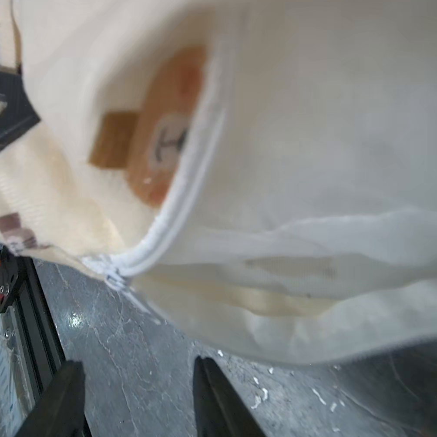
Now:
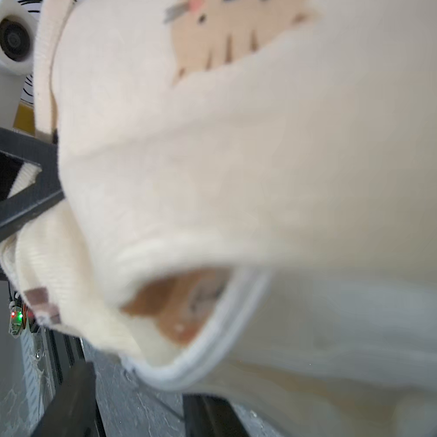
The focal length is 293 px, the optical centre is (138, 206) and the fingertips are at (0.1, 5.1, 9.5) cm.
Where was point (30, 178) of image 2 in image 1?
out of view
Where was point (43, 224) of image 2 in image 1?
[12, 152]
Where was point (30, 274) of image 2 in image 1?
[0, 202]
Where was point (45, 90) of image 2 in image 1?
[6, 19]
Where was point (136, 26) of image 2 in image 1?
out of view
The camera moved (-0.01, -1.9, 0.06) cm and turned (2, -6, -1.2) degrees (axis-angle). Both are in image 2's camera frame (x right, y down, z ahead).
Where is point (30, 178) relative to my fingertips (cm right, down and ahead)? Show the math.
In image 1: out of view, so can't triangulate
Depth by eye ~ 11.9 cm
Right of the camera = (x - centre x) * depth / focal length = (30 - 138) * 11.9 / 293 = -4.4 cm
Down from the camera = (y - centre y) * depth / focal length = (178 - 206) * 11.9 / 293 = -1.1 cm
Offset = (right, down, depth) - fingertips = (-4.4, -1.1, 11.9) - (0.1, 5.1, 9.5) = (-4.5, -6.2, 2.4) cm
Between the fingers? no
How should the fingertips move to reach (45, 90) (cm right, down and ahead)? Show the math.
In image 1: (6, 19)
Lens distortion: small
Without the rotation = (6, 19) rotated by (-2, 6, 1.2) degrees = (47, 38)
Shift in y = 38 - 90 = -52 px
Pixels from centre = 38 - 206 = -168 px
Depth = (focal length * move down - pixels from centre * move ahead) / shift = (293 * (-1.9) - (-168) * 0.06) / (-52) = (-556.7 - (-10.08)) / (-52) = -546.62 / (-52) = 10.5 cm
Right of the camera ~ -3.3 cm
Down from the camera ~ -3.9 cm
Offset = (right, down, depth) - fingertips = (-3.3, -3.9, 10.5) - (0.1, 5.1, 9.5) = (-3.4, -9.0, 1.0) cm
Between the fingers? no
